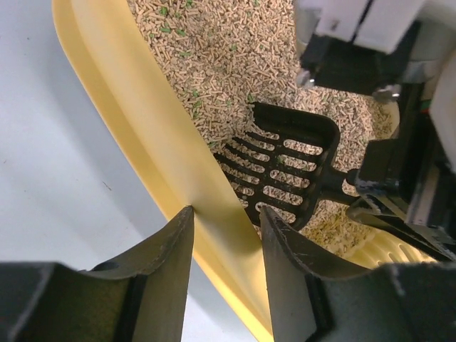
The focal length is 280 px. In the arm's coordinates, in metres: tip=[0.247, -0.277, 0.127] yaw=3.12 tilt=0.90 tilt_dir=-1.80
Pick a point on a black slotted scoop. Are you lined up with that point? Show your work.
Black slotted scoop: at (257, 167)
Going straight down, the gripper lands at: (226, 206)
Gap right in the image ≈ 0.047 m
Gap up in the image ≈ 0.023 m
Image right, in the arm's axes = (cos(yaw), sin(yaw)) = (cos(3.12), sin(3.12)) = (-1.000, 0.022)
Image up, in the arm's axes = (-sin(yaw), cos(yaw)) = (-0.022, -1.000)
Move = gap right × image right + gap up × image up = 0.047 × (-1.000, 0.022) + 0.023 × (-0.022, -1.000) = (-0.048, -0.022) m
Target = tip + move = (0.247, -0.277) + (-0.048, -0.022) = (0.199, -0.299) m
Distance to move = √((-0.048)² + (-0.022)²) = 0.053 m
Lined up (within 0.02 m)? 0.053 ≥ 0.02, so no
